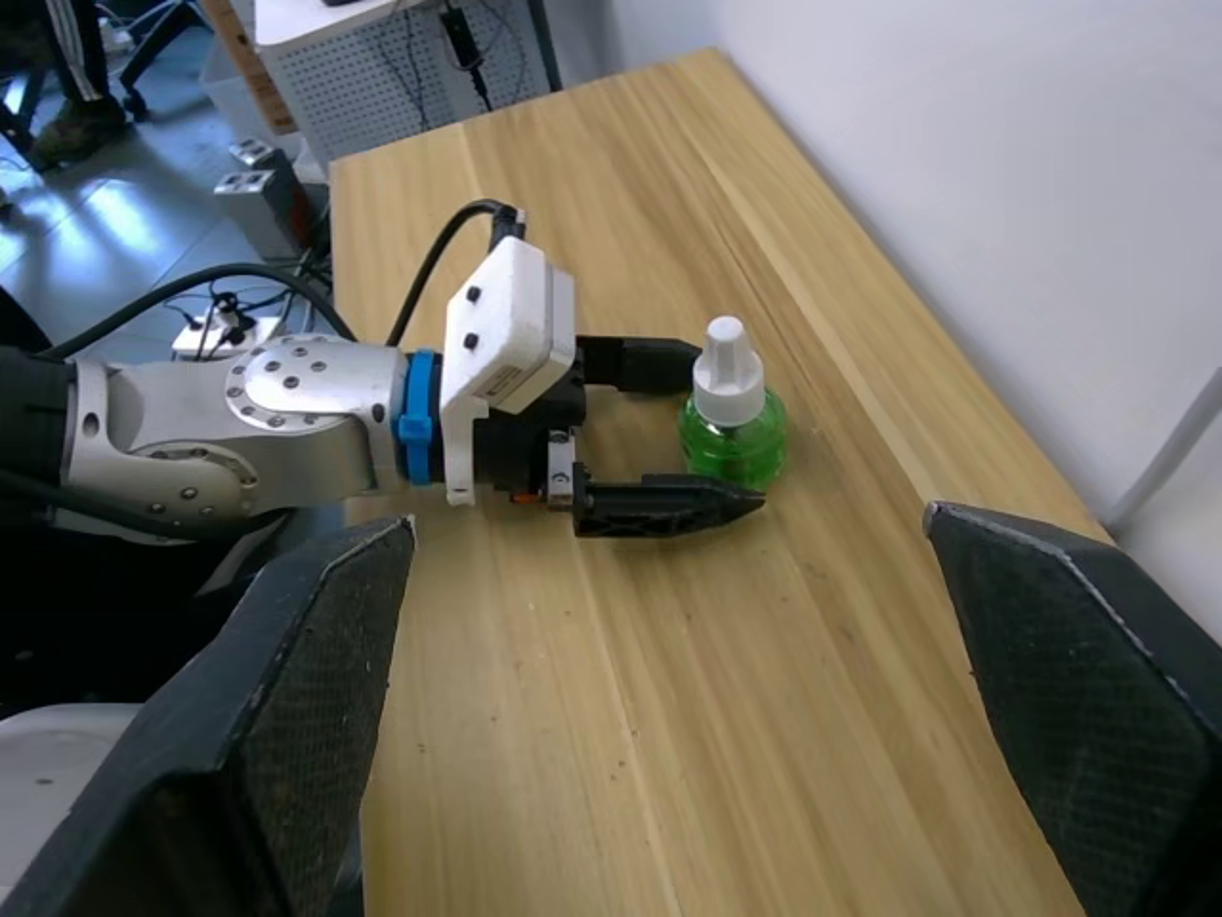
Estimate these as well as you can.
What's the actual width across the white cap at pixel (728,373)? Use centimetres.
about 2.6 centimetres
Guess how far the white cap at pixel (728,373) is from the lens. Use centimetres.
about 27.6 centimetres
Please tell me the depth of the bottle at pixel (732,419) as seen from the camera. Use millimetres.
about 288 millimetres
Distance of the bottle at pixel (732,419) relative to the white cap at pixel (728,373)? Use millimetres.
about 21 millimetres
